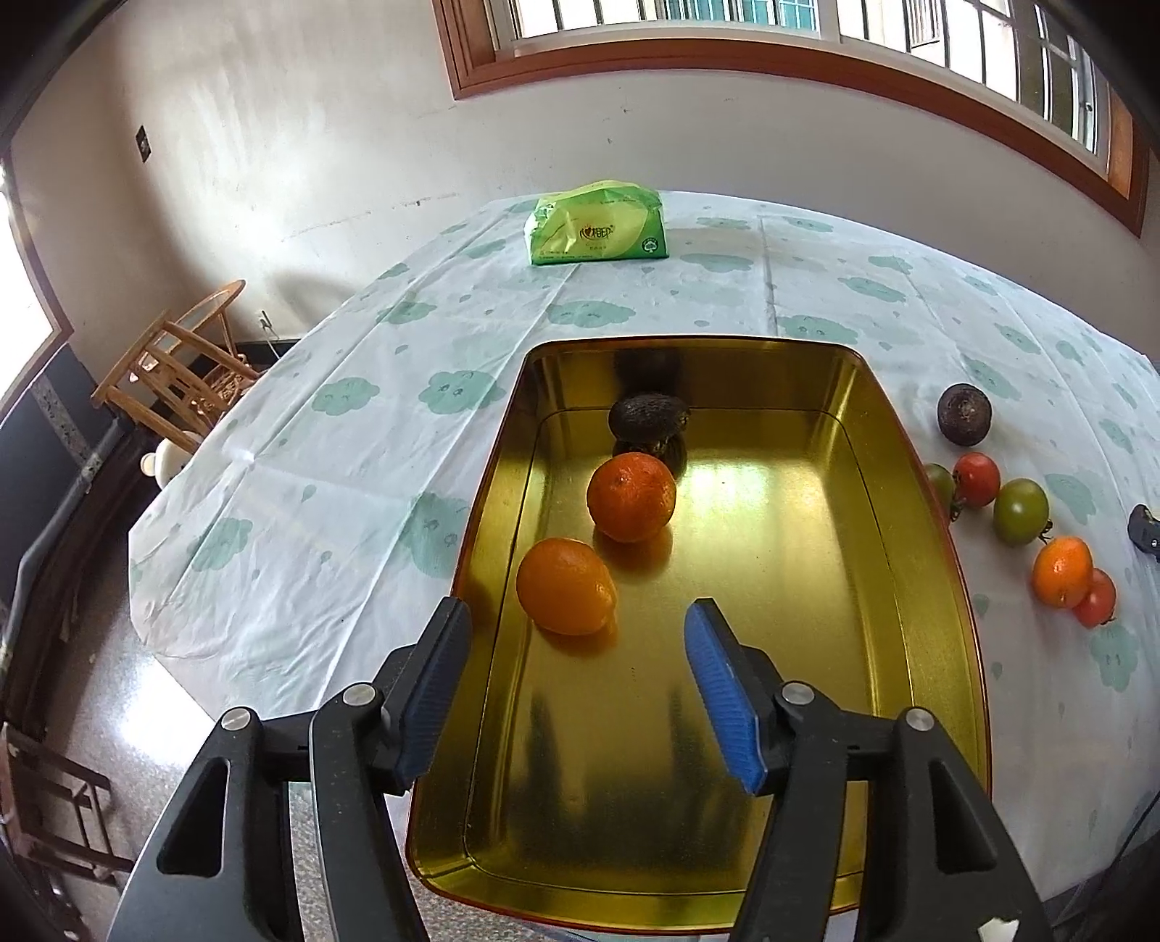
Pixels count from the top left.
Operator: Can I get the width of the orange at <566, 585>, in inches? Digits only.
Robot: 1.5
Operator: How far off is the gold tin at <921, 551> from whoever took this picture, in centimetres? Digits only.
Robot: 13.8
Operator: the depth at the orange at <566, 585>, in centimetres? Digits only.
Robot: 15.9
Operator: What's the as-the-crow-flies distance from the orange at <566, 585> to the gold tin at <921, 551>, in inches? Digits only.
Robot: 5.6
